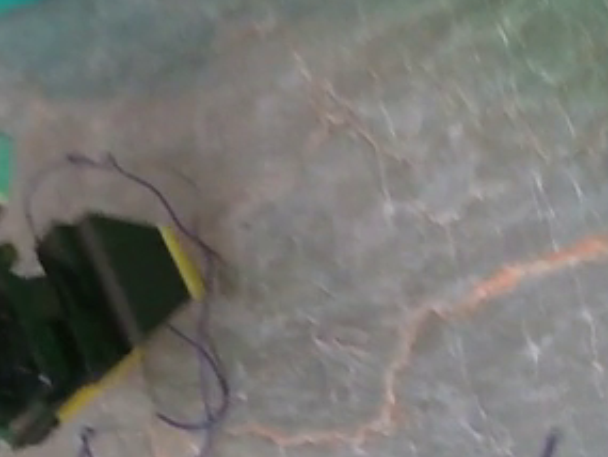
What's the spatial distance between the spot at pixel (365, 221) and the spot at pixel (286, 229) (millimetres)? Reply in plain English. About 45 millimeters, straight-line.
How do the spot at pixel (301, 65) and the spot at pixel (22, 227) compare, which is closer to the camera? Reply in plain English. The spot at pixel (301, 65) is closer.
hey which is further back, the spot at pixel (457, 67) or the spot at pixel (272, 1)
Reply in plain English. The spot at pixel (272, 1) sits farther back.
